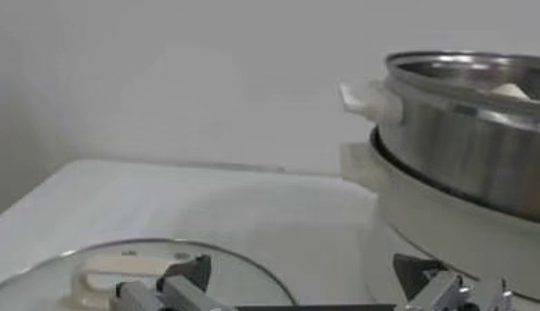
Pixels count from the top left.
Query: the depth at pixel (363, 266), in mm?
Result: 472 mm or so.
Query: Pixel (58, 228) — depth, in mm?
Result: Close to 516 mm.
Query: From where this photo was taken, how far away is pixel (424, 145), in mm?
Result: It's 321 mm away.
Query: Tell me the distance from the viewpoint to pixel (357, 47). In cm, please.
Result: The camera is 65 cm from pixel (357, 47).
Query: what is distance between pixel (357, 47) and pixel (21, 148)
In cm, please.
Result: Around 55 cm.
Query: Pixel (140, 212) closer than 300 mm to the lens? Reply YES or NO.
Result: NO
